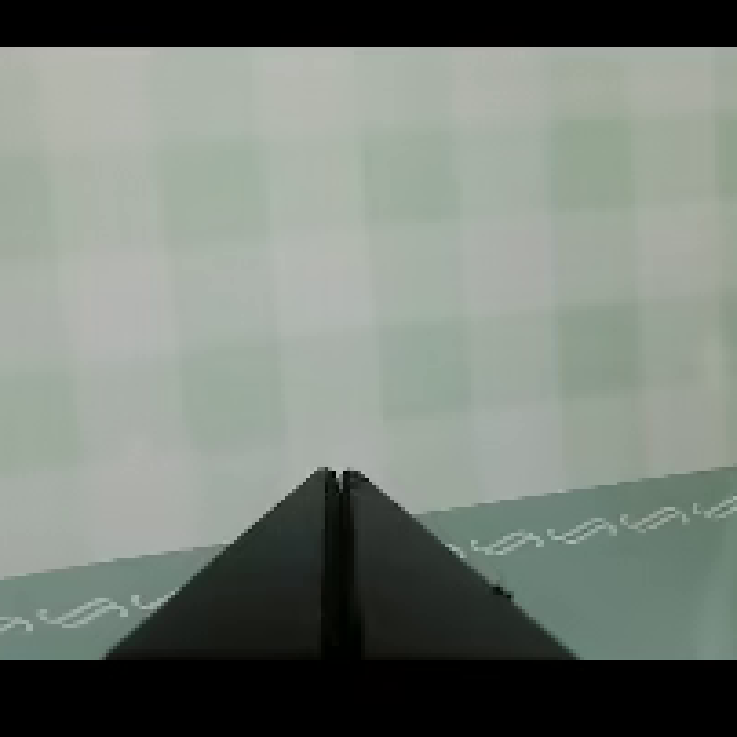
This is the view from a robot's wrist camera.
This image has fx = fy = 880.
Input: Tell me the distance from the viewpoint to the spot at pixel (348, 432). Use centimetres.
Output: It's 35.4 centimeters away.
Input: Estimate the camera's range to the spot at pixel (607, 344). Use centimetres.
Output: Roughly 37.7 centimeters.
Input: please estimate depth for the spot at pixel (315, 206)
Use centimetres.
Output: I'd say 34.2 centimeters.
Input: How far into the scene is the spot at pixel (23, 209), counting from the camera (centimetres)?
Output: The camera is 31.7 centimeters from the spot at pixel (23, 209).
